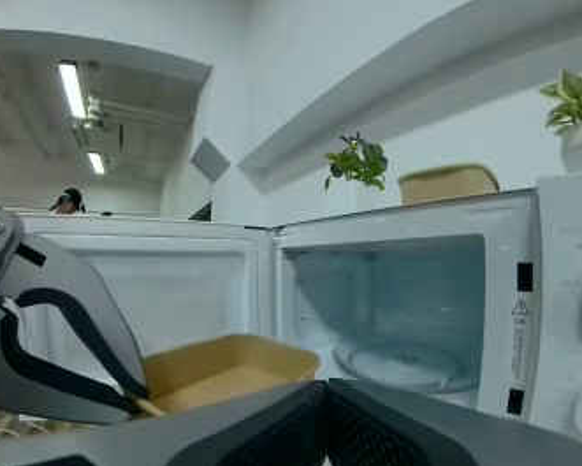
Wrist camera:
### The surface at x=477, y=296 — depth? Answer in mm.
About 380 mm

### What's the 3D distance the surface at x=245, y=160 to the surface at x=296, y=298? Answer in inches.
About 42.3 in

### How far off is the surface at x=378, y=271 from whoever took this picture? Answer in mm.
About 549 mm

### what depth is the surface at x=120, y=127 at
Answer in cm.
About 353.9 cm

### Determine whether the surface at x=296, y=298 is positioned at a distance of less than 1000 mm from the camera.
Yes

